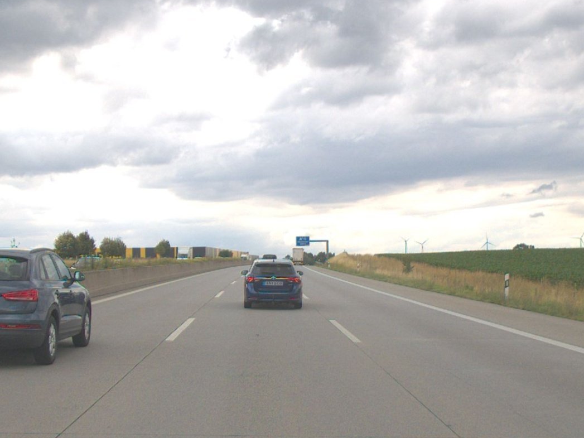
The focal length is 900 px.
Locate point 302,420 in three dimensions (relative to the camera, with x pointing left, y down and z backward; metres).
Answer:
(-0.10, 1.80, -8.36)

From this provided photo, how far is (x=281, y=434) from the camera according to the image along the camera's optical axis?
7.82 metres

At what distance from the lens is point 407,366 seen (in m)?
12.8

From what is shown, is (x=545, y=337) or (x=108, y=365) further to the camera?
(x=545, y=337)

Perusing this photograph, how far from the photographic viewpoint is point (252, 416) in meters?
8.68

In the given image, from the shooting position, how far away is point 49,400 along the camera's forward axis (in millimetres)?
9408

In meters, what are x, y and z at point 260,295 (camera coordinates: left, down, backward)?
(0.86, 2.04, -24.92)

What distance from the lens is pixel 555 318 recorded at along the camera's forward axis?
24064 millimetres

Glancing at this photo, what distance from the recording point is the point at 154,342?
15961 mm

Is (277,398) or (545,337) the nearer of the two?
(277,398)

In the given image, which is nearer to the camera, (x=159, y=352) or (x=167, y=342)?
(x=159, y=352)

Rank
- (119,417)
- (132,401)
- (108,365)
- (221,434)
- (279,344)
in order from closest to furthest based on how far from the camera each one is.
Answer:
1. (221,434)
2. (119,417)
3. (132,401)
4. (108,365)
5. (279,344)

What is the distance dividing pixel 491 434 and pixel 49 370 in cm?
629

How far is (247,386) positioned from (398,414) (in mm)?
2333

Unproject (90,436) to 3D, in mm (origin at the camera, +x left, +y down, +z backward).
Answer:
(1720, 1763, -7577)

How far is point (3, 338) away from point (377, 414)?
4230 mm

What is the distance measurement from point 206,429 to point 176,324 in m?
12.0

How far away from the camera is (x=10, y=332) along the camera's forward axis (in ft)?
33.9

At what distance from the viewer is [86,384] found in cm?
1068

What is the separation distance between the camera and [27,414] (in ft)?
28.1

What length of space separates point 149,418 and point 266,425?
1.14 m

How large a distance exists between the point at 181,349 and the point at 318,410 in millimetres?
6180

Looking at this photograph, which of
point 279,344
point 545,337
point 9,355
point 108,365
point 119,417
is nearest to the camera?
point 119,417
